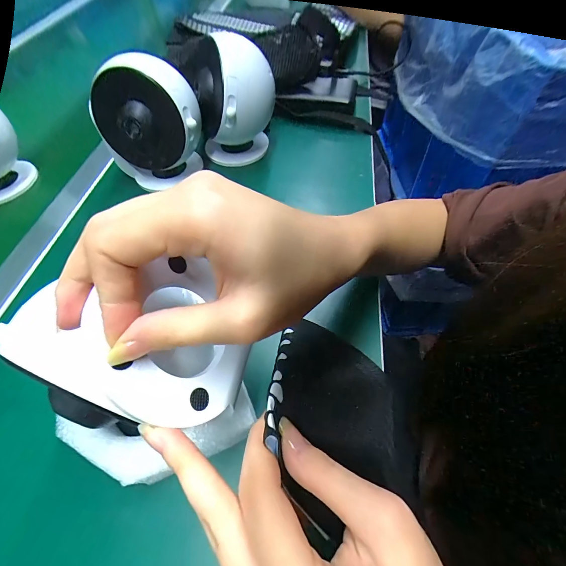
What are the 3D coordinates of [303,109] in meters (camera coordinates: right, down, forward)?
(0.031, -0.256, 0.434)

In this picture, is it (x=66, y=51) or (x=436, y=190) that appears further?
(x=66, y=51)

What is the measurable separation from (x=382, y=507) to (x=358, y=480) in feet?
0.041

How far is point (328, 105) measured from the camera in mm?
429

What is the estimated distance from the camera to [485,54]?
30.7 cm

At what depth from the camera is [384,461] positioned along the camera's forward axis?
0.939 feet

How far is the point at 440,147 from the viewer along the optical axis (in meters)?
0.410

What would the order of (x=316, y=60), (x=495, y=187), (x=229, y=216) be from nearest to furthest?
1. (x=229, y=216)
2. (x=495, y=187)
3. (x=316, y=60)

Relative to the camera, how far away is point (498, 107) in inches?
11.73

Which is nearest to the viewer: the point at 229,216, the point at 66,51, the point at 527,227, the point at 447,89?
the point at 229,216

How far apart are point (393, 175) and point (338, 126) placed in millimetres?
263

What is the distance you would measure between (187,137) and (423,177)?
1.252ft

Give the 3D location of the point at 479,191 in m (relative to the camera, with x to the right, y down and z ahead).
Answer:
(0.164, -0.076, 0.245)

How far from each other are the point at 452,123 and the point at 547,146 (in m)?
0.111

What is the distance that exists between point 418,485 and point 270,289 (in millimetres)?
282

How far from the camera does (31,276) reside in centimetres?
32.1

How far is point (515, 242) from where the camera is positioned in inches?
8.36

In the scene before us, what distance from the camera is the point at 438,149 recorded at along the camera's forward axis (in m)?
0.421

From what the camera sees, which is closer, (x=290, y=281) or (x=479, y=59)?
(x=290, y=281)

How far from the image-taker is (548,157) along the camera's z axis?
0.301 metres

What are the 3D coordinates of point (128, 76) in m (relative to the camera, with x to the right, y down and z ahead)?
(-0.145, -0.194, 0.277)

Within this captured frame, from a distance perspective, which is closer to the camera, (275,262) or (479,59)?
(275,262)

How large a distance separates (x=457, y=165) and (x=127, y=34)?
2.440ft
